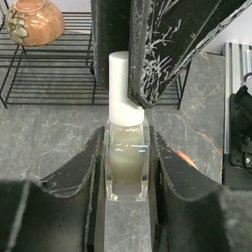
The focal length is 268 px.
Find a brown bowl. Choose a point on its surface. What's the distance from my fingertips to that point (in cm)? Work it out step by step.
Where the fingertips would meet: pixel (129, 133), depth ≈ 14.9 cm
Brown bowl: pixel (35, 21), depth ≈ 55.4 cm
Ahead = object depth - fingertip depth = 55.4 - 14.9 = 40.5 cm
Right of the fingertips ≈ -20.2 cm
Down from the fingertips ≈ -18.3 cm
Distance = √(ahead² + right² + down²) = √(40.5² + (-20.2)² + (-18.3)²) = 48.8 cm
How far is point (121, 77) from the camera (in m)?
0.111
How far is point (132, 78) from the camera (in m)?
0.104
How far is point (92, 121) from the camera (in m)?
0.635
